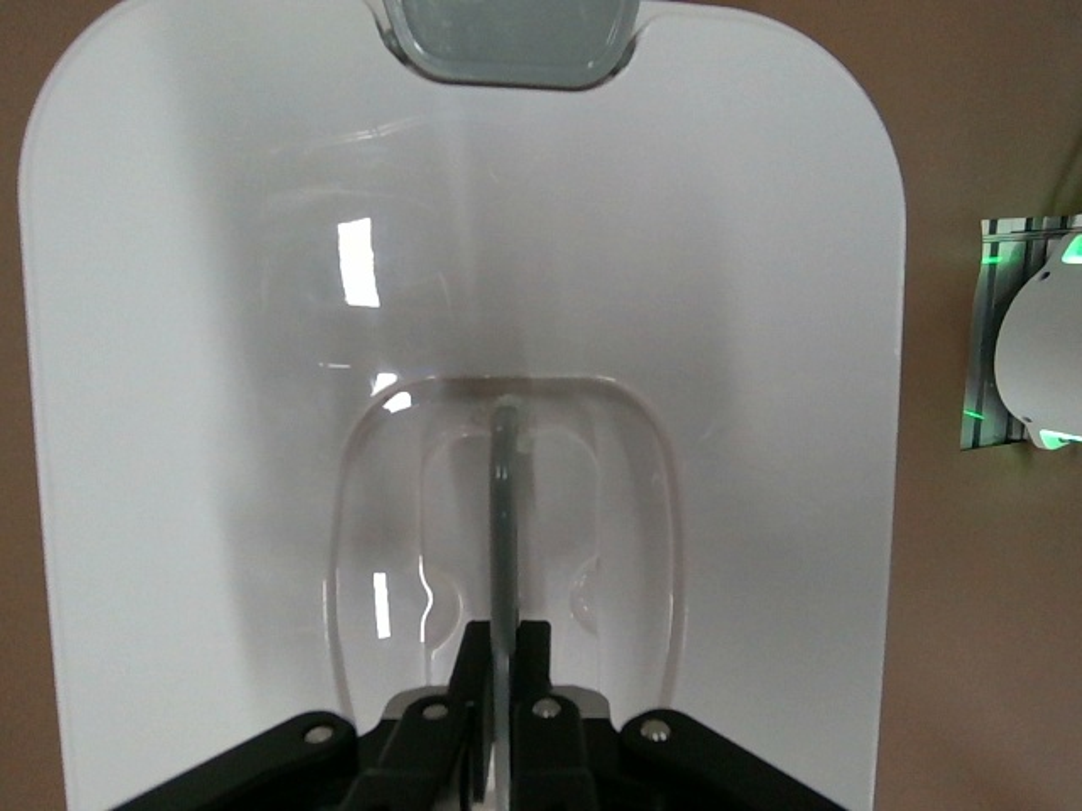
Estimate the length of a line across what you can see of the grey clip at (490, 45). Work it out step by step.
True size ≈ 6.3 cm
Edge pixels: (386, 45), (633, 45)
Apparent size = 633 - 386 = 247 px
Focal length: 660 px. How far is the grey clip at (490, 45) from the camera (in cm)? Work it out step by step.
Distance from the camera = focal length × true size / apparent size = 660 × 6.3 / 247 = 16.8 cm
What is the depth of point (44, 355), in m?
0.16
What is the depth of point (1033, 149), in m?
0.52
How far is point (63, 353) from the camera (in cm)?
16.1
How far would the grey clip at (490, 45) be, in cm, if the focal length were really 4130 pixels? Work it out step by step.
Distance from the camera = focal length × true size / apparent size = 4130 × 6.3 / 247 = 105.3 cm
